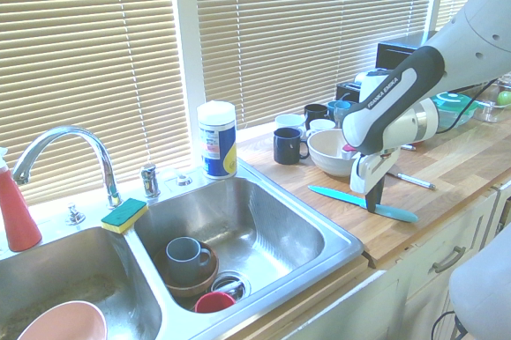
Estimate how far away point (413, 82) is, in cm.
52.3
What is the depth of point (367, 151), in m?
0.647
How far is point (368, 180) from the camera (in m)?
0.758
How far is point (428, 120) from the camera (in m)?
0.643
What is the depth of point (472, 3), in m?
0.452
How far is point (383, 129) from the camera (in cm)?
60.4
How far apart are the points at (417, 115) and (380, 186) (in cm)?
26.6
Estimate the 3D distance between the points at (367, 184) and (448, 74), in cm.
33.4
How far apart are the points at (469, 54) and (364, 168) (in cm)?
33.3
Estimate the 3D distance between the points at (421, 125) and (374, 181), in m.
0.192
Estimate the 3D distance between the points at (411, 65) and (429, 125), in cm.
18.0
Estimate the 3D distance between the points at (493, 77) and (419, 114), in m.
0.162
